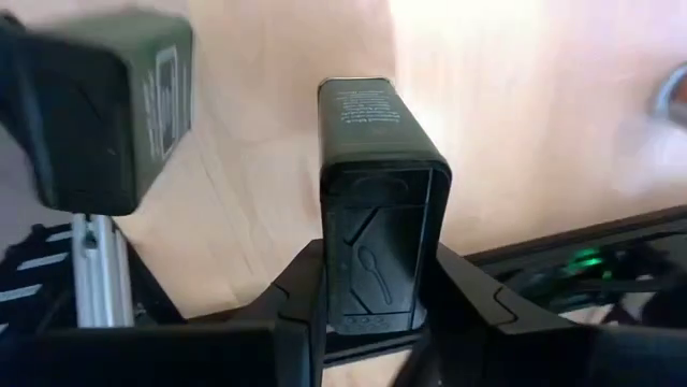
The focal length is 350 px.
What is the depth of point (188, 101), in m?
0.18
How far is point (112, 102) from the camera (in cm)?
11.0
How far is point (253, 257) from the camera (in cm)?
25.1
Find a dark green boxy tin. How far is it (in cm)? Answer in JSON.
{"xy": [384, 172], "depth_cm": 7.8}
